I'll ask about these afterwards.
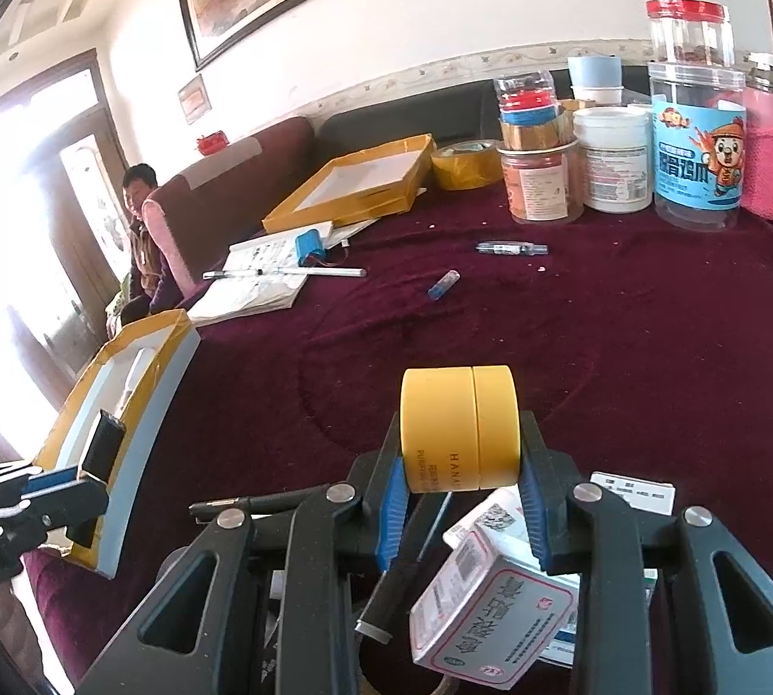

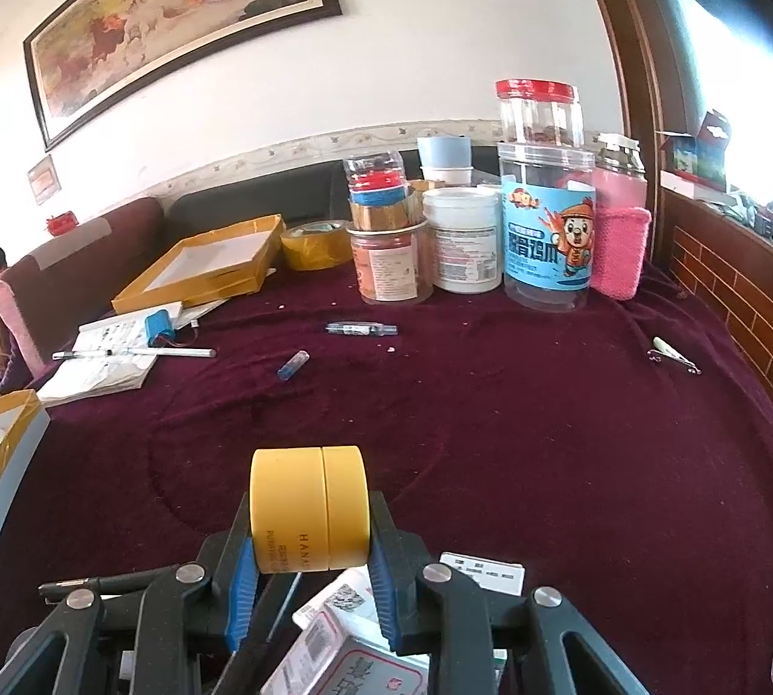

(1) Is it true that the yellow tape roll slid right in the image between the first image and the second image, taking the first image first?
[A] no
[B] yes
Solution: [A]
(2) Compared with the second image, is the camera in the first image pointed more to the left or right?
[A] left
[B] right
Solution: [A]
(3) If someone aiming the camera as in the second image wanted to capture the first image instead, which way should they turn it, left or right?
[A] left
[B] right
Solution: [A]
